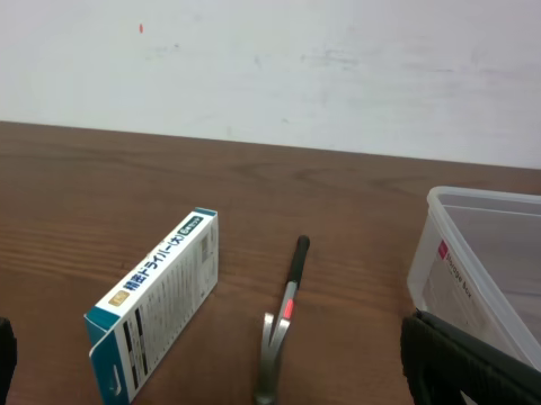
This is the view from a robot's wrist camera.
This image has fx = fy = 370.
### Scanning this image left to right, as in English, would you reach the box at (139, 318) after or before the centre?
(A) after
(B) before
B

### Want the container at (508, 246) closer to the image centre? Push it from which side, left or right?
(A) left
(B) right
B

